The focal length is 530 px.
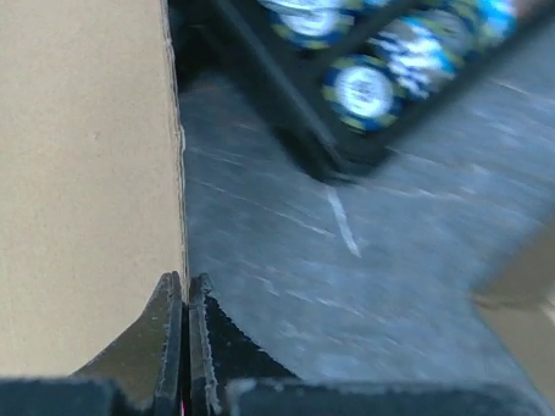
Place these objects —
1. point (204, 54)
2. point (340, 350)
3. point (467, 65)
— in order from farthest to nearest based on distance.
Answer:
point (340, 350) → point (467, 65) → point (204, 54)

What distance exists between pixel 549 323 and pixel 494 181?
103 millimetres

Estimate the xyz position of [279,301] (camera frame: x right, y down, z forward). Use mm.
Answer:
(1, 55, 313)

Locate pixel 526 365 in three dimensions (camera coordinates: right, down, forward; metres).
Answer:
(0.147, 0.095, 0.339)

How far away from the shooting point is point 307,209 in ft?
1.07

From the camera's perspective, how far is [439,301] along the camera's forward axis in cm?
34.0

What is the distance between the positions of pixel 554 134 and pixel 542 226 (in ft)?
0.20

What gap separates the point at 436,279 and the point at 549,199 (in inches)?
3.76

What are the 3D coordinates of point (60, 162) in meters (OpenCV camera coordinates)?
(-0.078, -0.016, 0.181)

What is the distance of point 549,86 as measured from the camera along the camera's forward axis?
1.250ft

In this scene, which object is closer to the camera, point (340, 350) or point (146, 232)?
point (146, 232)

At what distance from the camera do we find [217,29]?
10.62 inches

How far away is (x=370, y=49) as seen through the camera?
0.29 metres

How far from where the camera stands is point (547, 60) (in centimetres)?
38.3

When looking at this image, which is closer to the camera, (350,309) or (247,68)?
(247,68)

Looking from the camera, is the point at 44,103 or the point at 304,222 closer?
the point at 44,103

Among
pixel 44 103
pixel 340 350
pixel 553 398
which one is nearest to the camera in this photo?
pixel 44 103

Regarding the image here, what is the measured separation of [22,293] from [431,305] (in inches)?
9.63

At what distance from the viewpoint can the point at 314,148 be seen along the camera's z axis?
0.927ft

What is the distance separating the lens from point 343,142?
10.88 inches

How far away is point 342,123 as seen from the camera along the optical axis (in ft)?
0.92

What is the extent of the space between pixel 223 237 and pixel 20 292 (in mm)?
144

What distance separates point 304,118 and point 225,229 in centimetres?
8.2
